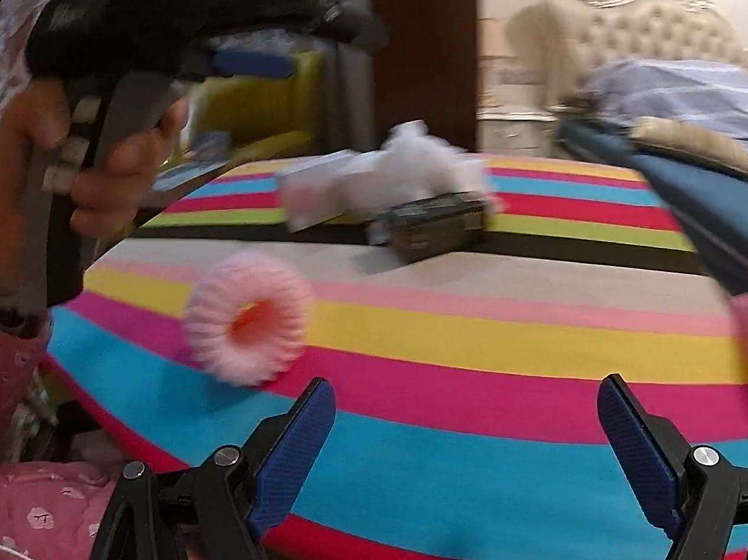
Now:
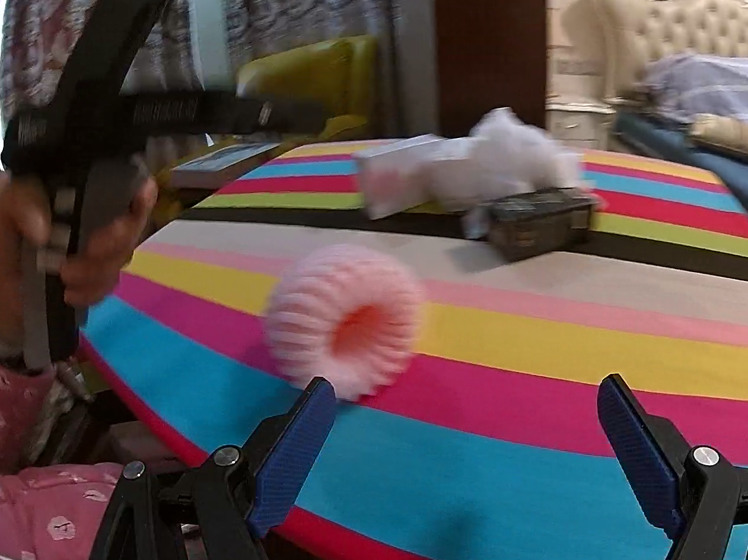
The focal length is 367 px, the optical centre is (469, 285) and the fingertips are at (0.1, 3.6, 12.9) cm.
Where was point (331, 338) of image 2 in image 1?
[227, 330]
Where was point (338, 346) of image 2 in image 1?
[237, 338]
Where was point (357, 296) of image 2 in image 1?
[248, 292]
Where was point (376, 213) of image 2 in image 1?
[296, 226]
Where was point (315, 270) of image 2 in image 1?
[217, 272]
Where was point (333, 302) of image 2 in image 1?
[227, 298]
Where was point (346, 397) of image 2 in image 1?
[250, 383]
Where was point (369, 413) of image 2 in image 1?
[271, 397]
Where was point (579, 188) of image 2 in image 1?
[477, 192]
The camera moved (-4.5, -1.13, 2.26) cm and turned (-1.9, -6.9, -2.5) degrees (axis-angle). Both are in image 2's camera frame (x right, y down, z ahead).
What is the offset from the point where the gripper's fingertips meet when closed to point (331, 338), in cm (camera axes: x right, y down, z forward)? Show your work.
Same point in image 1: (227, 330)
Lens distortion: too large to triangulate
Depth: about 16.2 cm
Right of the camera: about -6.5 cm
Down from the camera: about 2.5 cm
From the fingertips = (right, down, depth) - fingertips = (-6.5, 2.5, 16.2) - (0.1, 3.6, 12.9) = (-6.6, -1.1, 3.3) cm
Is that point where the fingertips would close? no
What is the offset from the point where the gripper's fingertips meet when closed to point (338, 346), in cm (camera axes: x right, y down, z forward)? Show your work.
Same point in image 1: (237, 338)
Lens distortion: too large to triangulate
Depth: about 17.0 cm
Right of the camera: about -6.4 cm
Down from the camera: about 3.0 cm
From the fingertips = (right, down, depth) - fingertips = (-6.4, 3.0, 17.0) - (0.1, 3.6, 12.9) = (-6.5, -0.6, 4.1) cm
Is that point where the fingertips would close? no
